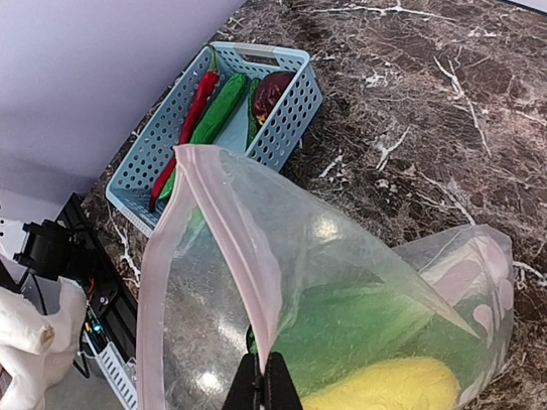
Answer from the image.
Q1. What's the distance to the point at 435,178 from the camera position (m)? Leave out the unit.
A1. 0.357

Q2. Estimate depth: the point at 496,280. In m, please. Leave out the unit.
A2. 0.248

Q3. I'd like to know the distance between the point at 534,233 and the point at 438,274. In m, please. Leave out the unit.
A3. 0.131

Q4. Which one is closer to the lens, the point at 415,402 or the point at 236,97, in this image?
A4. point at 415,402

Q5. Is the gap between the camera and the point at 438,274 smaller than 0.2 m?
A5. no

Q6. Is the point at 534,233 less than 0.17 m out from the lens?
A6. no

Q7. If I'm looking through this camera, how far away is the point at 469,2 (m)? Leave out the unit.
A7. 0.419

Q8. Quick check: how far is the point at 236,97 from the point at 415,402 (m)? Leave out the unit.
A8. 0.474

